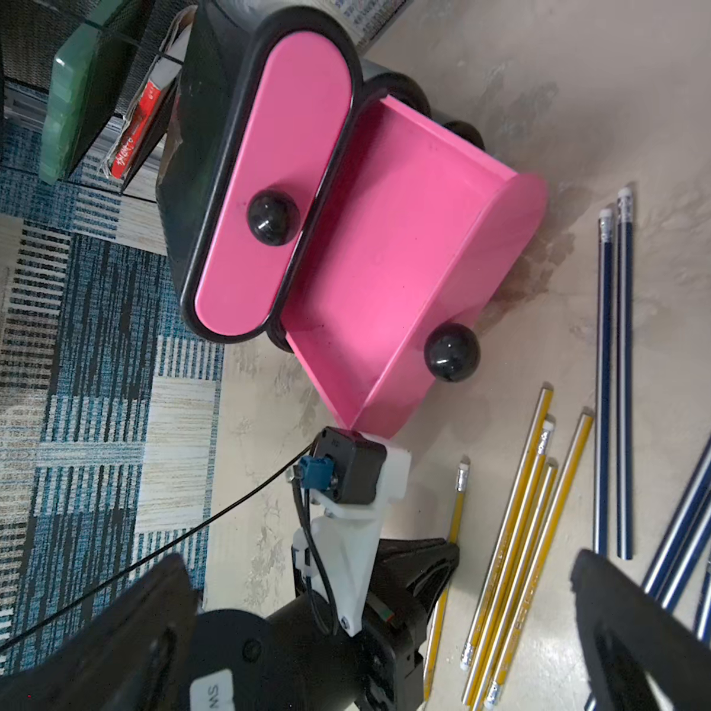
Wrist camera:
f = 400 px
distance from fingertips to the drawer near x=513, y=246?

17.6 cm

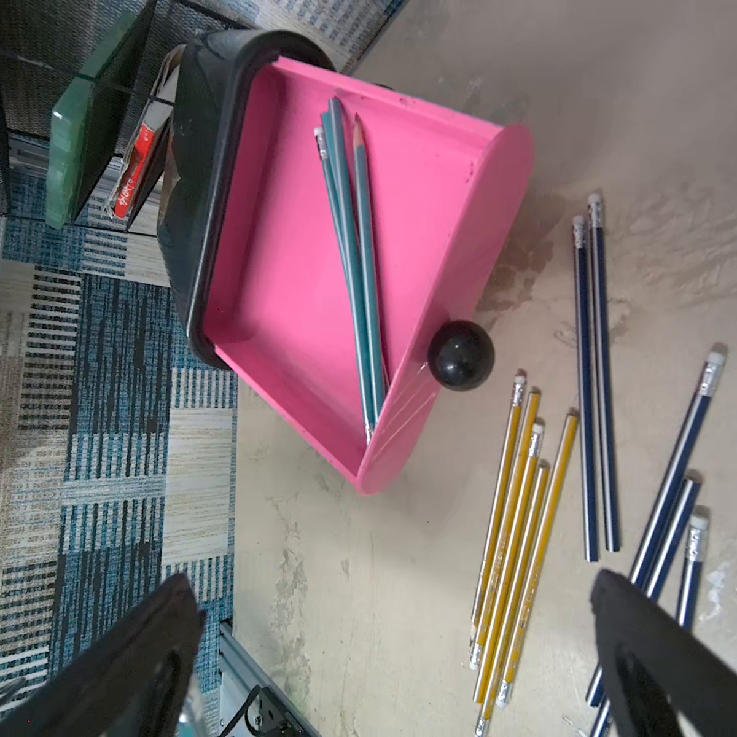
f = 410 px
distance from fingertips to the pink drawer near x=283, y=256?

23.9 cm

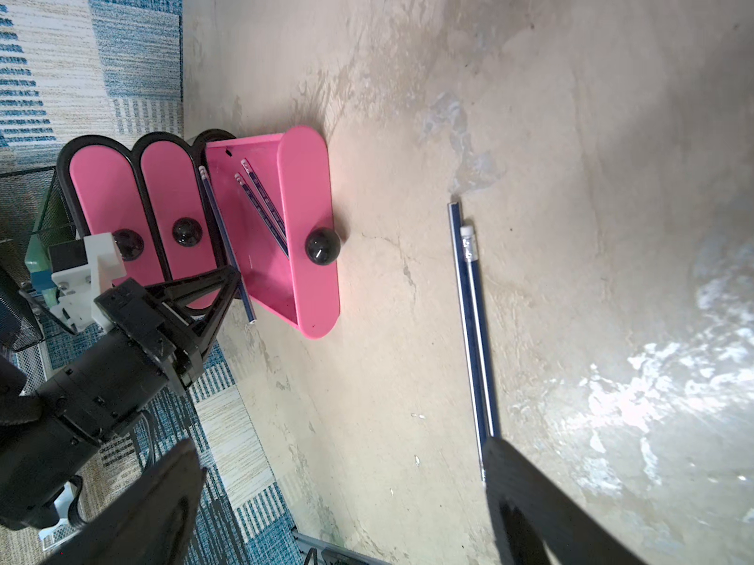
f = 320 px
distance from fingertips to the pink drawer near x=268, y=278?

34.1 cm

